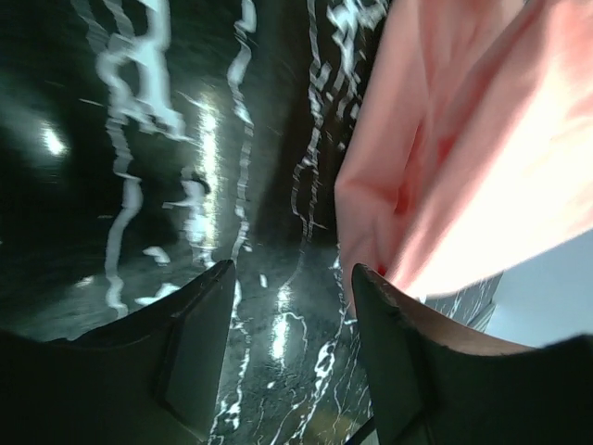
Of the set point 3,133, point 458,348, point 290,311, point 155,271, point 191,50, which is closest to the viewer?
point 458,348

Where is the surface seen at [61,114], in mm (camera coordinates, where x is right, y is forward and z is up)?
(-70, 106, 33)

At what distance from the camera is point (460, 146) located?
166 millimetres

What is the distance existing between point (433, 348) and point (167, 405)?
2.19 inches

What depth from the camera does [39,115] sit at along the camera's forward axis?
103mm

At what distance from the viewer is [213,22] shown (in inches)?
5.01

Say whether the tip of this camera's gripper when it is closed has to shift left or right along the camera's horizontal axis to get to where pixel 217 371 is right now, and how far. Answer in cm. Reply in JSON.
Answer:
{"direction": "left", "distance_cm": 2.5}

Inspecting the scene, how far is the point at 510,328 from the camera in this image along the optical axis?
810 mm

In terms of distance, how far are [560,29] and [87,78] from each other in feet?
0.573

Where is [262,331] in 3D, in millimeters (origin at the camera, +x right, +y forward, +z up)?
(-22, 221, -65)

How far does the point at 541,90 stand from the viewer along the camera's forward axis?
0.149 m

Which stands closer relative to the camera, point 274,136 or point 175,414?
point 175,414

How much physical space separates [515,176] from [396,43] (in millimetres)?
89

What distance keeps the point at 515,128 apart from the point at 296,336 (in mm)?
181

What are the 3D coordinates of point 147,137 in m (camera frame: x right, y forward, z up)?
(-0.053, 0.127, 0.031)

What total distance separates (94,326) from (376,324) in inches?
4.29

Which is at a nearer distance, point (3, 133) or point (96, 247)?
point (3, 133)

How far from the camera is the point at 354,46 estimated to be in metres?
0.181

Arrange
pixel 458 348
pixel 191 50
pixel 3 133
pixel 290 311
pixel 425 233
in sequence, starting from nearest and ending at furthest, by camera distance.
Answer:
1. pixel 458 348
2. pixel 3 133
3. pixel 191 50
4. pixel 425 233
5. pixel 290 311

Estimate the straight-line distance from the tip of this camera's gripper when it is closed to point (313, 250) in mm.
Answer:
77

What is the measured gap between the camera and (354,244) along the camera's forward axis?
0.213m

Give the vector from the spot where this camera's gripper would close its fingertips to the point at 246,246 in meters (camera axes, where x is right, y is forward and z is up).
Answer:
(-0.024, 0.033, 0.009)

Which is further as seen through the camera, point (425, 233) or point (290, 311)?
point (290, 311)

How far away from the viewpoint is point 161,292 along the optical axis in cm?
15.7

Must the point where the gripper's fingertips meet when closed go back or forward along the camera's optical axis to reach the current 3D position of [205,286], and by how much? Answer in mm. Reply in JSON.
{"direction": "back", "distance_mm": 38}

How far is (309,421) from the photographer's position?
0.327 meters

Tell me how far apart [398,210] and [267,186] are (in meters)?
0.075
